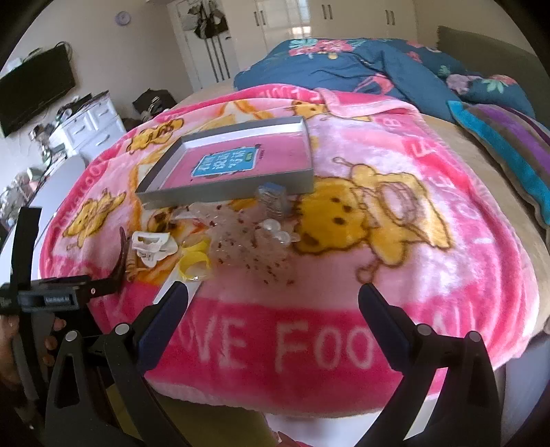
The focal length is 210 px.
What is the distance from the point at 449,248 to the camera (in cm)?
18.5

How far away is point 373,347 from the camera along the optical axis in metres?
0.151

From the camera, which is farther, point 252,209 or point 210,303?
point 252,209

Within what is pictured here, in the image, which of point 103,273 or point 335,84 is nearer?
point 103,273

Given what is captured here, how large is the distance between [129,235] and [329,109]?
520mm

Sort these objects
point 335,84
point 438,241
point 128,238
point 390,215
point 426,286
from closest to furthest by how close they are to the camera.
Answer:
1. point 426,286
2. point 438,241
3. point 390,215
4. point 128,238
5. point 335,84

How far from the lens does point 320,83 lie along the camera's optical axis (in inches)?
20.50

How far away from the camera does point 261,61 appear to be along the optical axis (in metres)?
0.661

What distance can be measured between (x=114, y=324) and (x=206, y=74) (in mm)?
3671

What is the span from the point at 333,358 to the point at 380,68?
0.742 m

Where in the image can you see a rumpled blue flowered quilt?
(361, 65)

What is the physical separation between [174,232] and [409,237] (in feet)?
0.996

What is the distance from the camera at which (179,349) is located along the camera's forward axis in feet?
0.590

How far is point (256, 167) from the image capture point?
1.165 feet

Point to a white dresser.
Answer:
(92, 127)

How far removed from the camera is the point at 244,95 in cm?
60.9

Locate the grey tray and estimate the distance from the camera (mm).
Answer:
(233, 165), 373 mm

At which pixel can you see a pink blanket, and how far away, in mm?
(395,220), 226 mm

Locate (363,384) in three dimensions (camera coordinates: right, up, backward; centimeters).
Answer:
(8.0, -14.1, -13.6)

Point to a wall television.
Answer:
[34, 89]

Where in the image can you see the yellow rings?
(194, 263)

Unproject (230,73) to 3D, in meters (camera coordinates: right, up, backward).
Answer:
(-0.676, 2.401, -2.649)

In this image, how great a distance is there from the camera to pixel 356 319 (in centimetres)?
16.8
